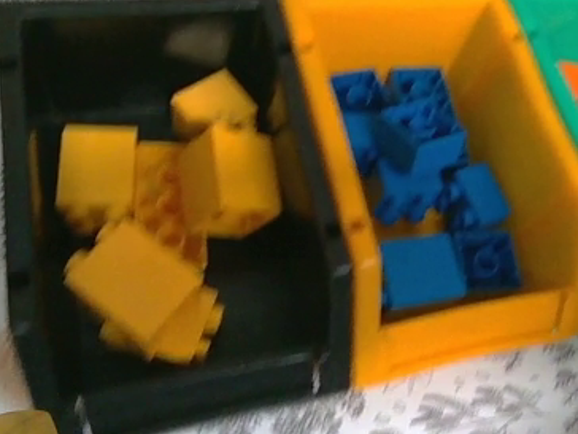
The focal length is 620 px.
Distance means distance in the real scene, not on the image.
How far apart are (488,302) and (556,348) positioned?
0.076 m

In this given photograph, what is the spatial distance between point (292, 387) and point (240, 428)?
4.2cm

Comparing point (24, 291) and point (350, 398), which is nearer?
point (24, 291)

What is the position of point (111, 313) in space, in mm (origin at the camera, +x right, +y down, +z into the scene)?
(-63, 35, 231)

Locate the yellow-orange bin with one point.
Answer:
(477, 336)

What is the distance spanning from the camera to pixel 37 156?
0.256m

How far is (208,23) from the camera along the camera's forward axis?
0.287m

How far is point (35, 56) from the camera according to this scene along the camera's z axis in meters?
0.278

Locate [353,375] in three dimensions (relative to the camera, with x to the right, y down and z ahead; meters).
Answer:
(0.028, 0.067, 0.262)

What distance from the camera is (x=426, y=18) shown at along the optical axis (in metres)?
0.313

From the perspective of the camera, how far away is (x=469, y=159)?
0.351 m

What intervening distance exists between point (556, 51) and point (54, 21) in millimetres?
280

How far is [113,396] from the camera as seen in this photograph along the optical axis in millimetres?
239

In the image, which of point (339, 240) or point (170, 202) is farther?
point (170, 202)

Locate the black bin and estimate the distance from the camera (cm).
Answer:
(175, 383), 24.4 cm

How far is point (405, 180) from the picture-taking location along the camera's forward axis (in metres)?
0.306

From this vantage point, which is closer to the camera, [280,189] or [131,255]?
[131,255]

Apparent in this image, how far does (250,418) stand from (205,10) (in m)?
0.185

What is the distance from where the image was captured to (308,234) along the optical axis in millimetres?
257
